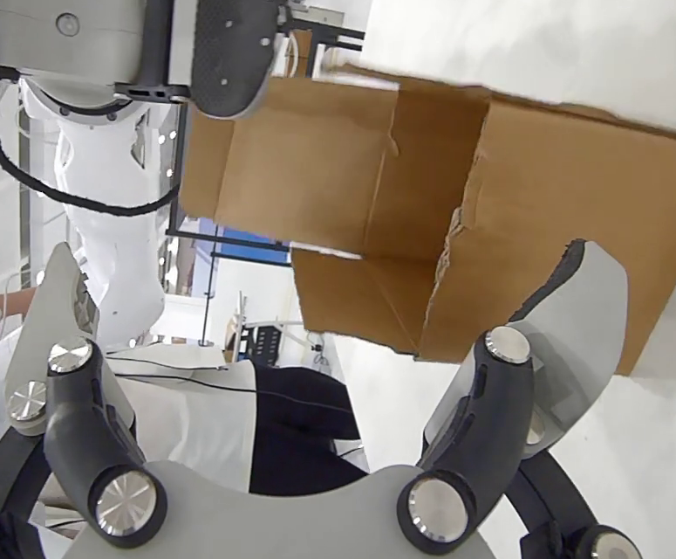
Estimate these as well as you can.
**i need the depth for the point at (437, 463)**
Estimated at 6.9 cm.

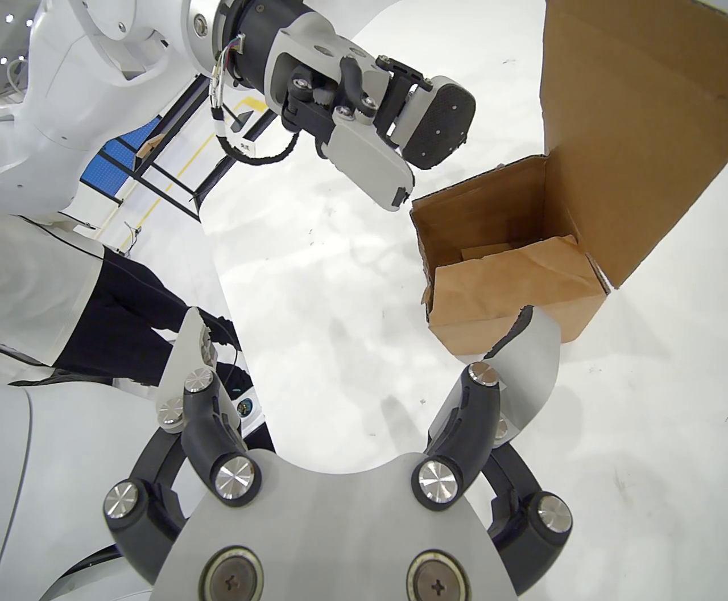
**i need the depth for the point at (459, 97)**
Estimated at 17.6 cm.

